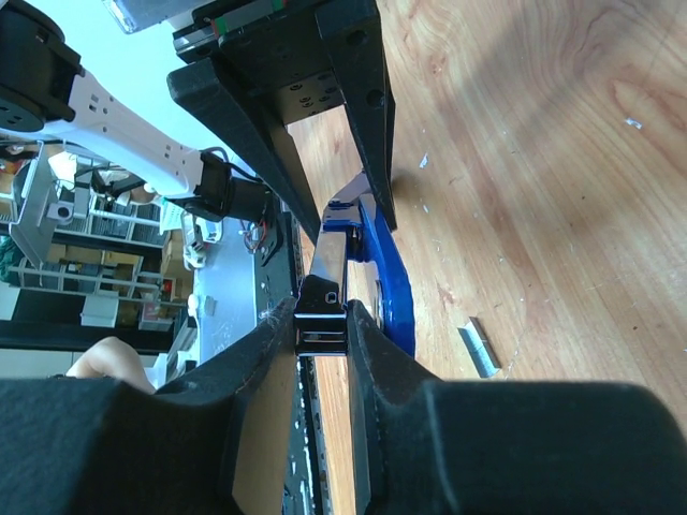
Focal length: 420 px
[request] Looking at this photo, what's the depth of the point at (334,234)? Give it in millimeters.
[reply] 195 millimeters
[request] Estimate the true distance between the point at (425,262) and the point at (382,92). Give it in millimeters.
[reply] 166 millimeters
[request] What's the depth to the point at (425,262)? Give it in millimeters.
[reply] 322 millimeters
